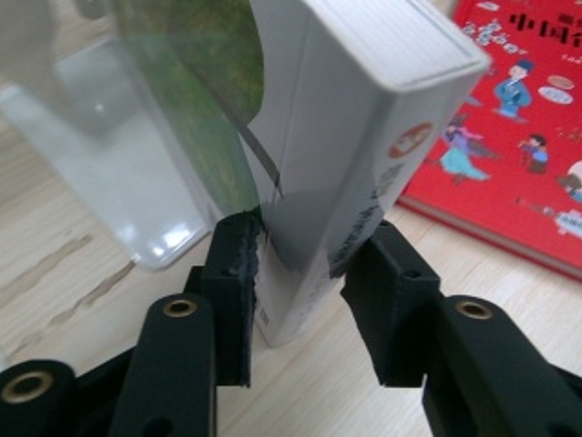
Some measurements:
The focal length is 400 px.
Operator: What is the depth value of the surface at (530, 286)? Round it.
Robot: 7 in
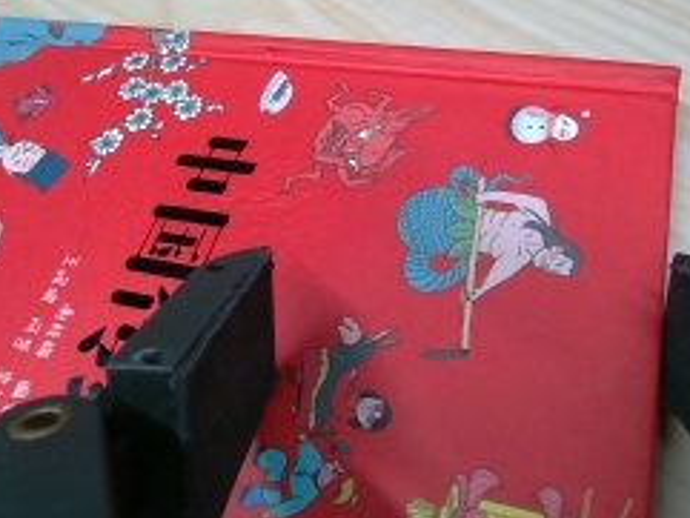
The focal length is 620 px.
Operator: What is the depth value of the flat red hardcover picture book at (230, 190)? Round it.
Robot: 5 in
